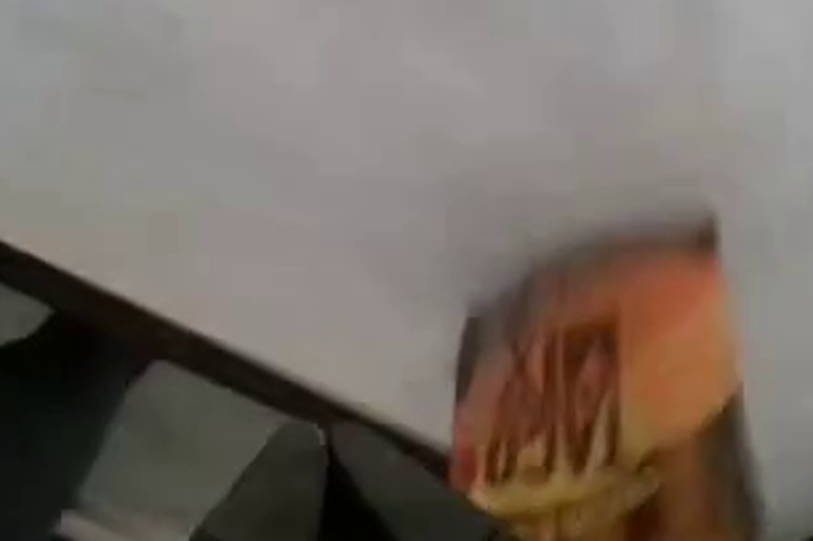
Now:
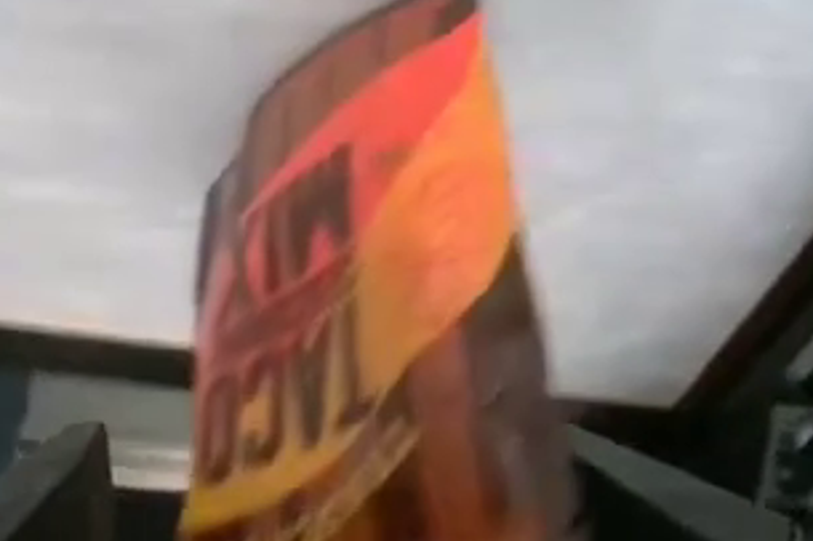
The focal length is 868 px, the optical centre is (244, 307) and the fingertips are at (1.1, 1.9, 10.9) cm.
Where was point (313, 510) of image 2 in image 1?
[575, 514]
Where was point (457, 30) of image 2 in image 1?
[702, 262]
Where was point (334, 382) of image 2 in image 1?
[598, 447]
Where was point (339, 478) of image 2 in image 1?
[600, 501]
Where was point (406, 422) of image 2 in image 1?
[653, 479]
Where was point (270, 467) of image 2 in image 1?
[544, 485]
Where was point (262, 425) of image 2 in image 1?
[538, 460]
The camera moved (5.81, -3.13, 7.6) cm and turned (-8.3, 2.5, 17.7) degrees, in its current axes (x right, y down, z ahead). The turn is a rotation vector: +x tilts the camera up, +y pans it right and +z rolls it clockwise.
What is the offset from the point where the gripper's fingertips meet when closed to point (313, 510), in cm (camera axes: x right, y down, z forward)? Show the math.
In image 1: (575, 514)
Lens distortion: small
Corrected for the turn = (575, 514) rotated by (8.3, -2.5, -17.7) degrees = (555, 284)
Disparity in x = 555 - 313 = 242 px
Pixels from centre = 555 - 244 = 311 px
Depth = (focal length * move right - pixels from centre * move ahead) / disparity = (868 * 5.81 - 311 * 7.6) / 242 = (5043.08 - 2363.6) / 242 = 2679.48 / 242 = 11.1 cm
Right of the camera = (x - centre x) * depth / focal length = (313 - 244) * 11.1 / 868 = 0.9 cm
Down from the camera = (y - centre y) * depth / focal length = (510 - 307) * 11.1 / 868 = 2.6 cm
From the fingertips = (right, down, depth) - fingertips = (0.9, 2.6, 11.1) - (1.1, 1.9, 10.9) = (-0.2, 0.7, 0.2) cm
Would the fingertips close on that exact spot? yes
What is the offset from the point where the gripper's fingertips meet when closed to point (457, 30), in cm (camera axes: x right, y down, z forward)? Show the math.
In image 1: (702, 262)
Lens distortion: small
Corrected for the turn = (702, 262) rotated by (8.3, -2.5, -17.7) degrees = (613, 4)
Disparity in x = 613 - 457 = 156 px
Pixels from centre = 613 - 244 = 369 px
Depth = (focal length * move right - pixels from centre * move ahead) / disparity = (868 * 5.81 - 369 * 7.6) / 156 = (5043.08 - 2804.4) / 156 = 2238.68 / 156 = 14.4 cm
Right of the camera = (x - centre x) * depth / focal length = (457 - 244) * 14.4 / 868 = 3.5 cm
Down from the camera = (y - centre y) * depth / focal length = (30 - 307) * 14.4 / 868 = -4.6 cm
From the fingertips = (right, down, depth) - fingertips = (3.5, -4.6, 14.4) - (1.1, 1.9, 10.9) = (2.4, -6.5, 3.5) cm
Would the fingertips close on that exact spot? no
